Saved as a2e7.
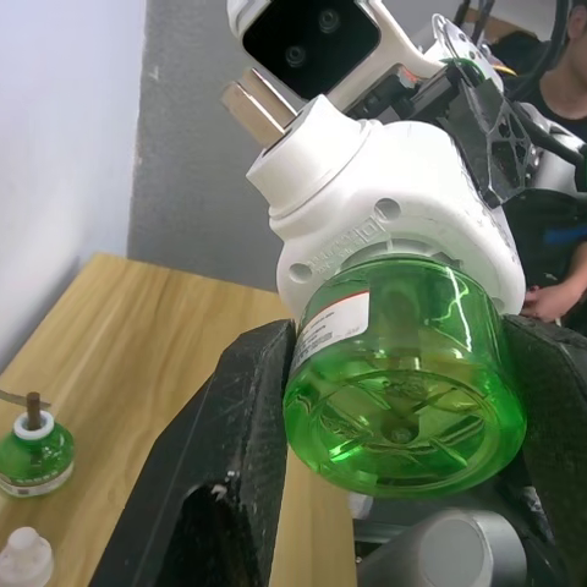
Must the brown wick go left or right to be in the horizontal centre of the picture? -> Right.
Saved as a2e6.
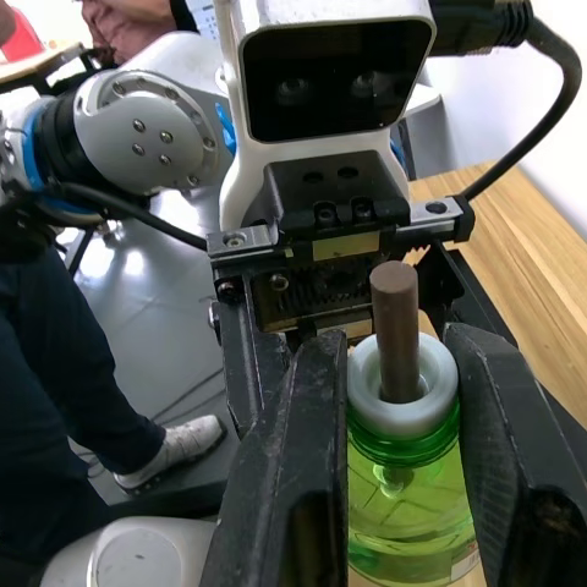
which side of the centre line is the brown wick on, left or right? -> Right.
